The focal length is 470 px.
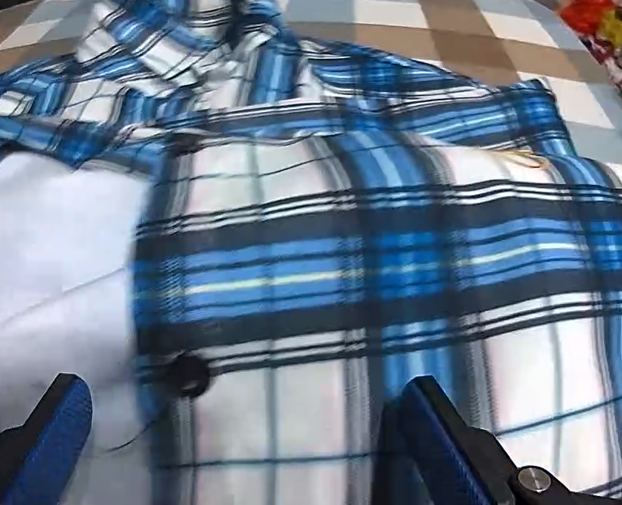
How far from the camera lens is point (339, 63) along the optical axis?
12.09 inches

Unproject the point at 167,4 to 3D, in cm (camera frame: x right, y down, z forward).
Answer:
(-10.5, -19.1, 31.5)

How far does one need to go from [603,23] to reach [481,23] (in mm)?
1297

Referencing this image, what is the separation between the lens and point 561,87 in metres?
0.317

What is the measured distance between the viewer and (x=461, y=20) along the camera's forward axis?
38.3cm

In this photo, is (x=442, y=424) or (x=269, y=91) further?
(x=269, y=91)

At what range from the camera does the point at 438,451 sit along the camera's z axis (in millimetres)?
93

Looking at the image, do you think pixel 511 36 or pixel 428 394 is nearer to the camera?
pixel 428 394

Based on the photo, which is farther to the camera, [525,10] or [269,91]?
[525,10]

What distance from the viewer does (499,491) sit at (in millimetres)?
73

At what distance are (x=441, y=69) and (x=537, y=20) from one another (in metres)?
0.203

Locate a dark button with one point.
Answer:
(187, 373)

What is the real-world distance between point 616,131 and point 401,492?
30.4cm

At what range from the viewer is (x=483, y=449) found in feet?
0.281

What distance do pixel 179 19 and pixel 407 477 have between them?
13.15 inches

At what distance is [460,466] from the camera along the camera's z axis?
8.2 cm

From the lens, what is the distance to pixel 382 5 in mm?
397

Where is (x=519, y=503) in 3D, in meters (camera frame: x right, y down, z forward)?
(0.039, 0.044, 0.070)
